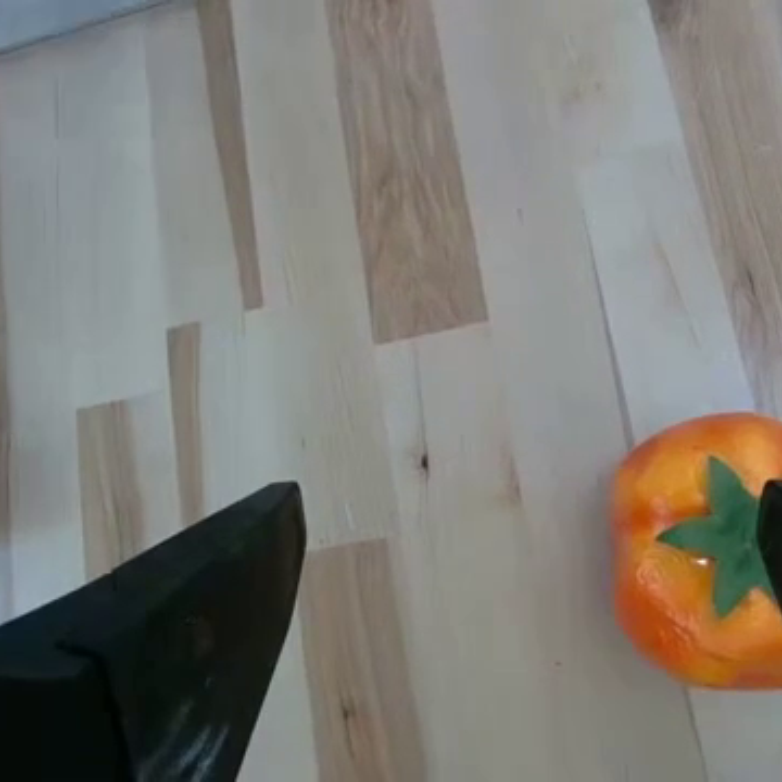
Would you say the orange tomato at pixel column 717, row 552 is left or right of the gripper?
Going by the photo, right.
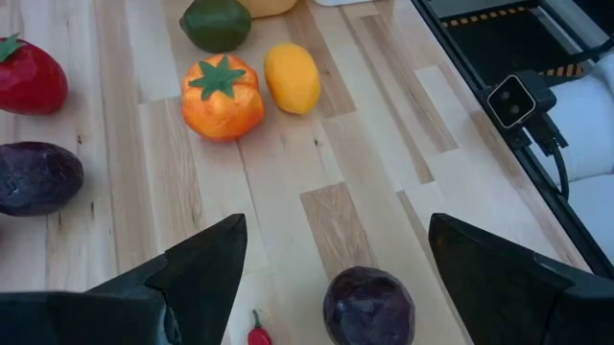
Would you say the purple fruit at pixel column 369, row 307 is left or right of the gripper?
Going by the photo, right.
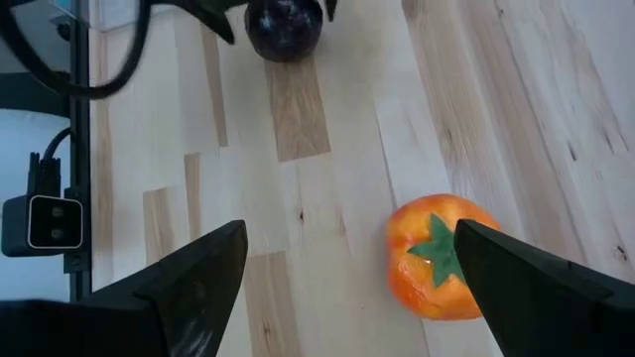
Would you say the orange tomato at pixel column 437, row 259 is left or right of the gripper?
Going by the photo, right.
